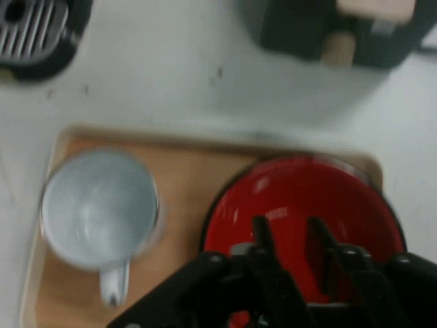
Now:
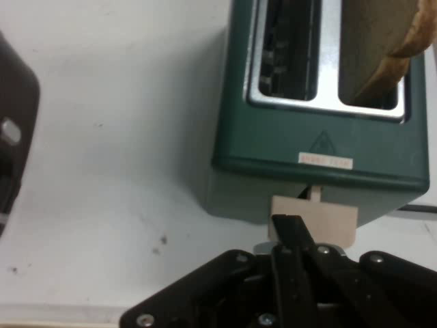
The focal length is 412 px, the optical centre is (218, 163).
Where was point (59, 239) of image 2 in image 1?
[125, 66]
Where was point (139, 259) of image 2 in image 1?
[196, 87]
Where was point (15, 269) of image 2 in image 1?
[86, 89]
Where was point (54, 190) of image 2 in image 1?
[120, 23]
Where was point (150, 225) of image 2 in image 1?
[207, 59]
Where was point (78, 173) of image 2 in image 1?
[142, 10]
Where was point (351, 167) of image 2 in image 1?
out of view
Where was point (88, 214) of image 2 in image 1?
[151, 46]
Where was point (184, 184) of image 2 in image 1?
[240, 24]
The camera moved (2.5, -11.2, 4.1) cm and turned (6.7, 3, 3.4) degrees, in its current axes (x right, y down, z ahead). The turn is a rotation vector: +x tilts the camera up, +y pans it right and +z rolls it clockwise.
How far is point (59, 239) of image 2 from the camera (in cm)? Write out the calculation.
In image 1: (125, 66)
Lens distortion: small
Without the rotation = (125, 66) rotated by (-6.7, -3, -3.4) degrees = (100, 121)
Shift in y = 121 - 239 = -118 px
Pixels from centre = 121 - 163 = -42 px
Depth = (focal length * move down - pixels from centre * move ahead) / shift = (412 * (-11.2) - (-42) * 4.1) / (-118) = (-4614.4 - (-172.2)) / (-118) = -4442.2 / (-118) = 37.6 cm
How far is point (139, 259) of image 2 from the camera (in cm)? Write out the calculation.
In image 1: (196, 87)
Lens distortion: small
Without the rotation = (196, 87) rotated by (-6.7, -3, -3.4) degrees = (172, 138)
Shift in y = 138 - 259 = -121 px
Pixels from centre = 138 - 163 = -25 px
Depth = (focal length * move down - pixels from centre * move ahead) / shift = (412 * (-11.2) - (-25) * 4.1) / (-121) = (-4614.4 - (-102.5)) / (-121) = -4511.9 / (-121) = 37.3 cm
